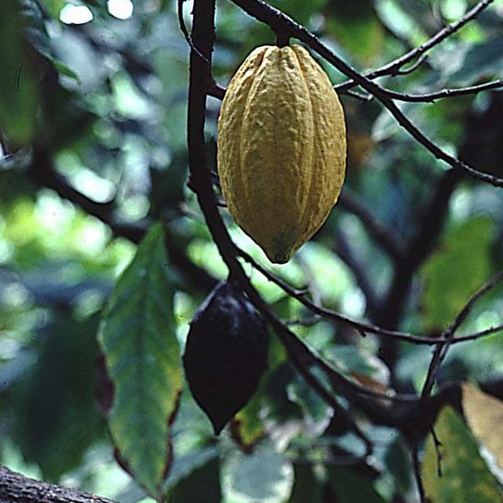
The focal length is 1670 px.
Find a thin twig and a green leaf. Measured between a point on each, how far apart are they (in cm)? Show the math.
Thin twig: at (394, 332), depth ≈ 132.5 cm
Green leaf: at (142, 361), depth ≈ 156.1 cm
Gap in the image plane ≈ 22.5 cm
Depth gap = 156.1 - 132.5 = 23.6 cm
Distance = √(gap in the image plane² + depth gap²) = √(22.5² + 23.6²) = 32.6 cm
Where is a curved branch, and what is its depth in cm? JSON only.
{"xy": [376, 89], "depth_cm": 114.1}
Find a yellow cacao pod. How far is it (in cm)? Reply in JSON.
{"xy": [280, 149], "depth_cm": 111.3}
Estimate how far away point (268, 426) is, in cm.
165.8
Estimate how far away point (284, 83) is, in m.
1.12
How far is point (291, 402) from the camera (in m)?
1.65
